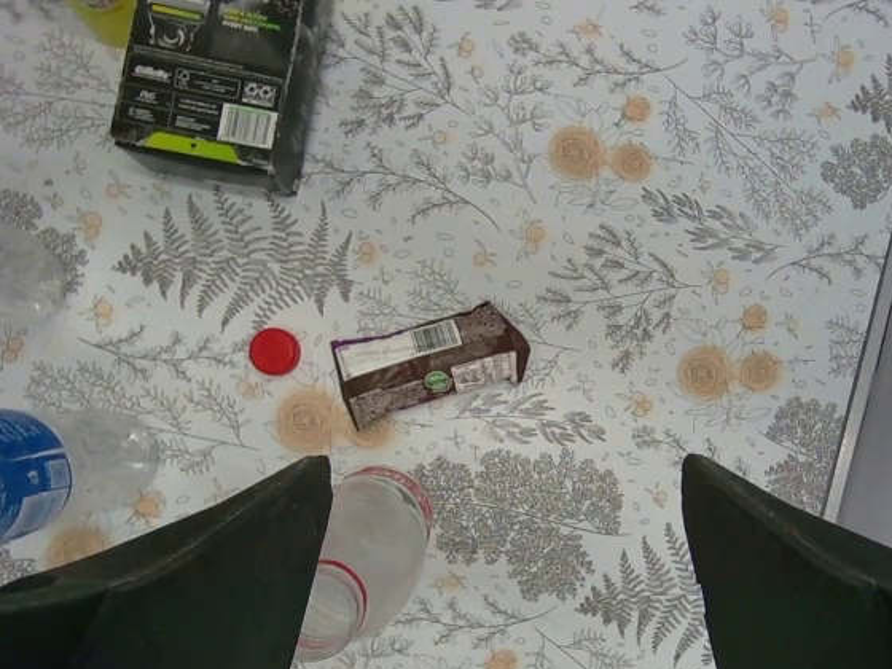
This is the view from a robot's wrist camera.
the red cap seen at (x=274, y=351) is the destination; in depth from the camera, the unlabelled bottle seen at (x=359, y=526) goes farther
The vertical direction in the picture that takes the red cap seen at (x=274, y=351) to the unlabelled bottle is down.
